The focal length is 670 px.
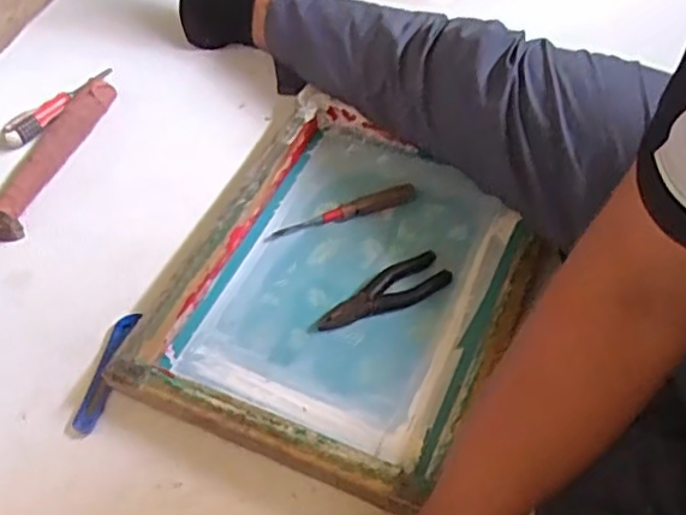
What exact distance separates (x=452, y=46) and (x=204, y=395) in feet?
1.350

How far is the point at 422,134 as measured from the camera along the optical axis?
2.514ft

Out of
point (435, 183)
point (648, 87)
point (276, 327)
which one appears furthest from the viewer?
point (435, 183)

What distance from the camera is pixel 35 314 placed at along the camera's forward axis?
706 mm

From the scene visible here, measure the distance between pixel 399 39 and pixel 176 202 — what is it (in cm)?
32.4

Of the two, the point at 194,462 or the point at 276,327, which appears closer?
the point at 194,462

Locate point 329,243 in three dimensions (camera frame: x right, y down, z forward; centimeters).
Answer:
(-1.5, -1.4, 73.9)

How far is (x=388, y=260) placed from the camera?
71.9 cm

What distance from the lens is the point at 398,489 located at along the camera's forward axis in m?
0.546

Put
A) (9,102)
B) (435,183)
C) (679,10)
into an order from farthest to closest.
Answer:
1. (679,10)
2. (9,102)
3. (435,183)

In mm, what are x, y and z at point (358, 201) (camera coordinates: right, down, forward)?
(17, -61, 759)

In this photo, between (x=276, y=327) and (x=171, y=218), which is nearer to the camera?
(x=276, y=327)

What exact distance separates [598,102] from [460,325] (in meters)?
0.238

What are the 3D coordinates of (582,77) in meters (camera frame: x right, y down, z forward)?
(0.210, -0.157, 0.605)

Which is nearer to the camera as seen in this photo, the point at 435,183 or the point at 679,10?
the point at 435,183

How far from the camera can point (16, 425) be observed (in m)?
0.633

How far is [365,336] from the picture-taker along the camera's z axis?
668 millimetres

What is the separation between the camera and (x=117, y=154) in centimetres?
82.5

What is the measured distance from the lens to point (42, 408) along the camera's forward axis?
2.113 feet

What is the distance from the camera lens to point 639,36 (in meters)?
1.137

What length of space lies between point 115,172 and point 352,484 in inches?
18.96

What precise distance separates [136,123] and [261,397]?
16.32 inches

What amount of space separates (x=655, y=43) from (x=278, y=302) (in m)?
0.836
